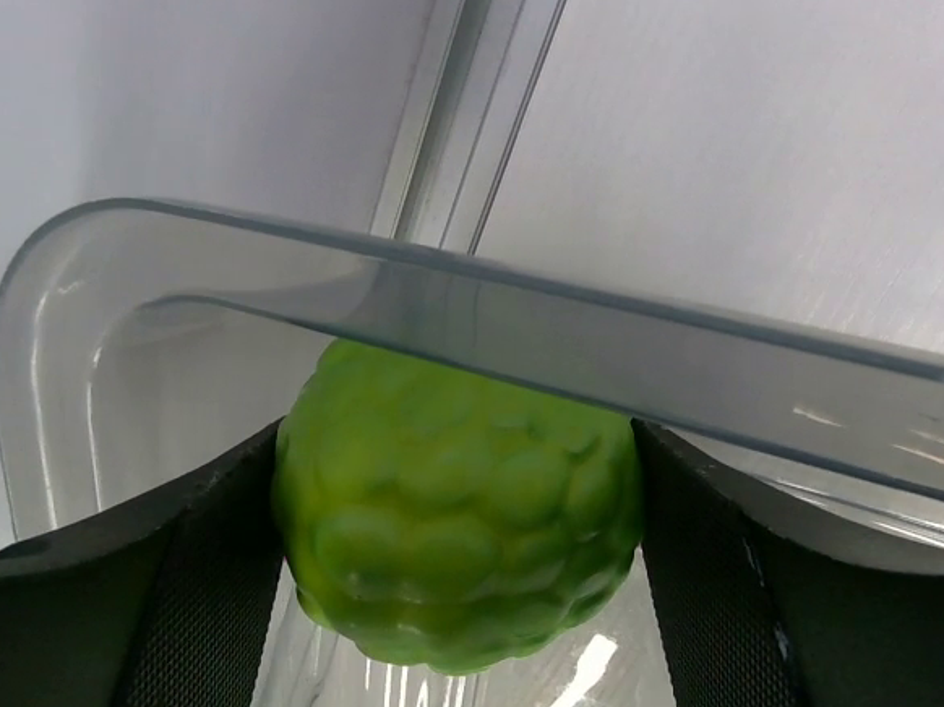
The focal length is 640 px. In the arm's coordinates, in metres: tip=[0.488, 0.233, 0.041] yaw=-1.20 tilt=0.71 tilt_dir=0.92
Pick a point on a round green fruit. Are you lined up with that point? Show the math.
Round green fruit: at (458, 503)
Where the gripper would land if lowered straight down: (463, 428)
Error right in the image ≈ 0.020 m
Error up in the image ≈ 0.009 m (measured parallel to the ground, though from here the point appears below the landing spot)
Image right, in the arm's axes = (cos(yaw), sin(yaw)) = (cos(-1.20), sin(-1.20)) = (0.362, -0.932)
Image up, in the arm's axes = (-sin(yaw), cos(yaw)) = (0.932, 0.362)
Move = error right · image right + error up · image up = 0.020 · (0.362, -0.932) + 0.009 · (0.932, 0.362) = (0.016, -0.015) m
Target = tip + move = (0.488, 0.233) + (0.016, -0.015) = (0.504, 0.218) m
Distance to move = √(0.016² + (-0.015)²) = 0.022 m
Lined up (within 0.02 m)? 0.022 ≥ 0.02, so no
